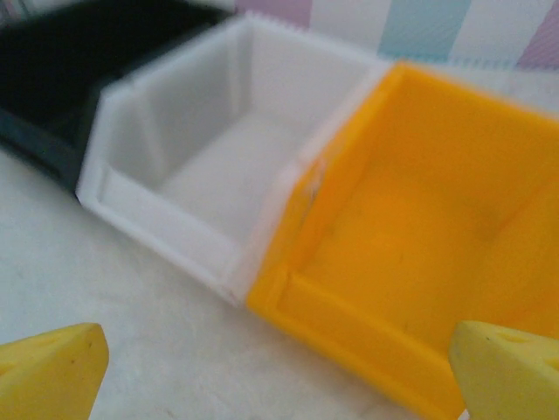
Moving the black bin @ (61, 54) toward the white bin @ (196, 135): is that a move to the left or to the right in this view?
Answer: Right
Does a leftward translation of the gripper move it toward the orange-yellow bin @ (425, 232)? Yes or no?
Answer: No
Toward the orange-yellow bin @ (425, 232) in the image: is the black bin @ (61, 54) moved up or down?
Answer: Down
